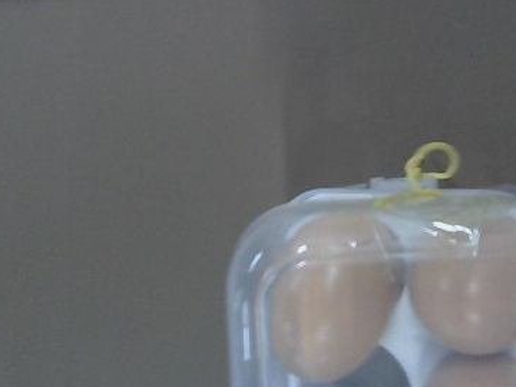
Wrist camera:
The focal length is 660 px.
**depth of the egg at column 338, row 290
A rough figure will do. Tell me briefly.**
The estimated depth of the egg at column 338, row 290 from the camera is 21 centimetres.

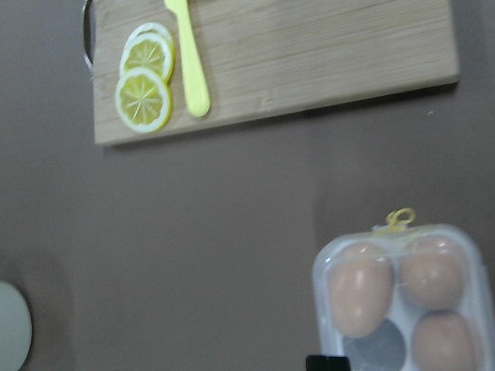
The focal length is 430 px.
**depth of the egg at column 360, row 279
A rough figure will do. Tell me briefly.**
The estimated depth of the egg at column 360, row 279 from the camera is 27 centimetres.

